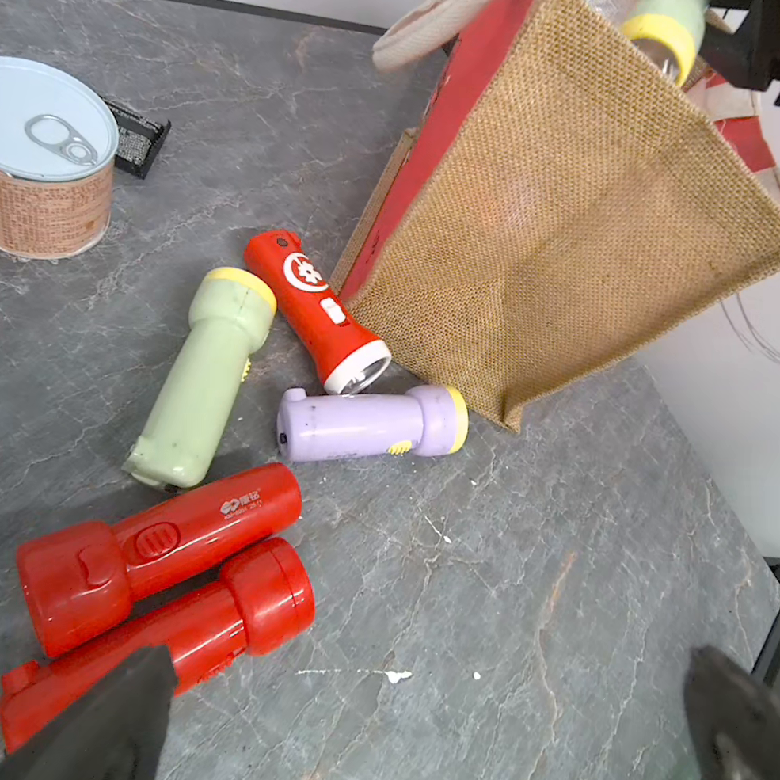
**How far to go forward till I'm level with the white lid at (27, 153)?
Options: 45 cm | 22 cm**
22 cm

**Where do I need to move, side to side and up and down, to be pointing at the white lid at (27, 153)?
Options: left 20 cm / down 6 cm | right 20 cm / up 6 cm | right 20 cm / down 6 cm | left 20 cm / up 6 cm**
left 20 cm / up 6 cm

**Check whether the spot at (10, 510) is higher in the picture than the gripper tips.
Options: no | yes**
yes

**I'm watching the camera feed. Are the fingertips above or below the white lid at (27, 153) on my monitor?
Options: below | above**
below

